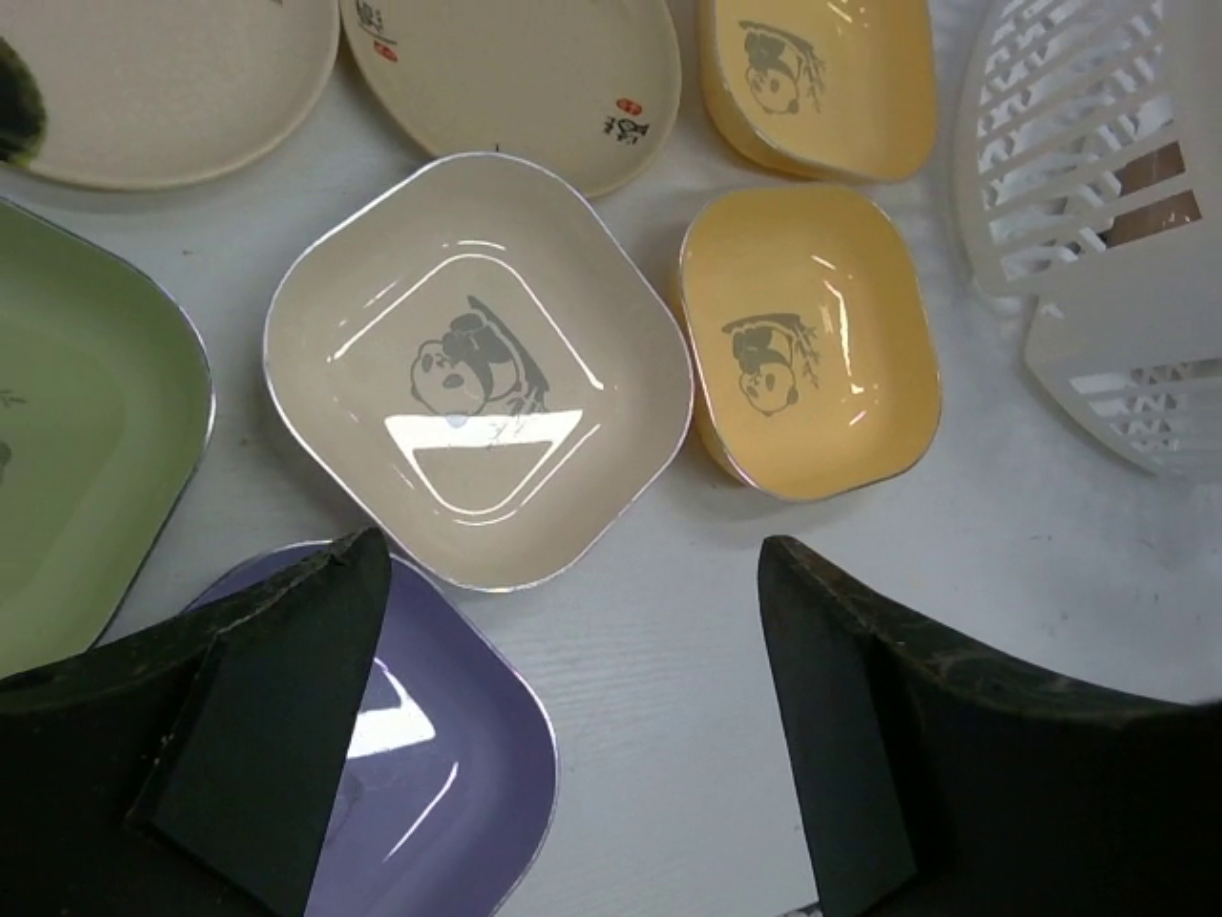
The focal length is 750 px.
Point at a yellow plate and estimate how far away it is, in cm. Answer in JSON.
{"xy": [799, 306], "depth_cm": 38.1}
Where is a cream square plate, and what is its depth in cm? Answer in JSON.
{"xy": [472, 358], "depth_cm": 30.4}
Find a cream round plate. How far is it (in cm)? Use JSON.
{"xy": [562, 85], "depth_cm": 33.1}
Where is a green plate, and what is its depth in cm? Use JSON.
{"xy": [104, 363], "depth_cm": 24.7}
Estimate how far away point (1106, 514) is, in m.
0.479
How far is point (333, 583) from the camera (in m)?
0.123
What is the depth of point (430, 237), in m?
0.300
